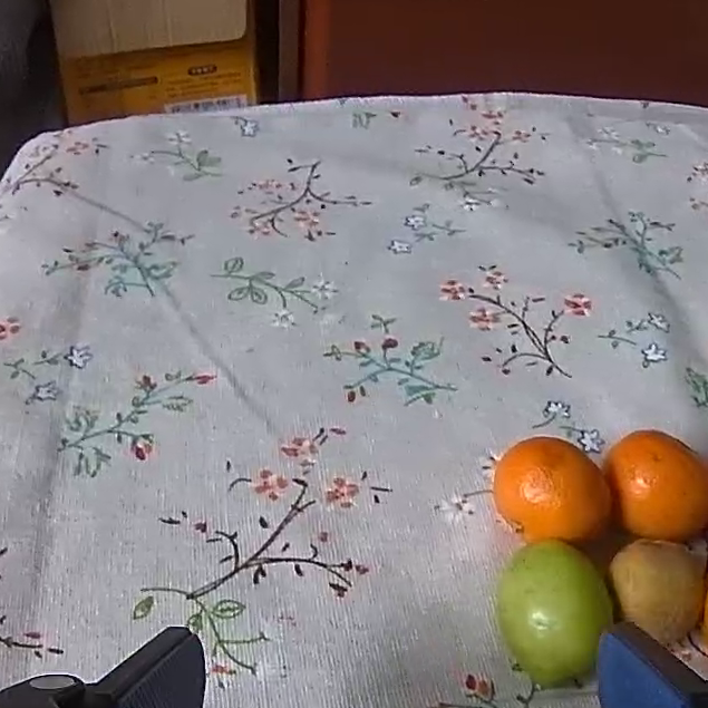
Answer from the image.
Prompt: Scanning the photo from its left edge to its right, does the centre come after or before the cardboard box at (152,25)?
Response: After.

Prompt: Gust hitting the large green fruit at (554,608) on its outward-facing side: would it move left or right in the photo?
Response: Left.

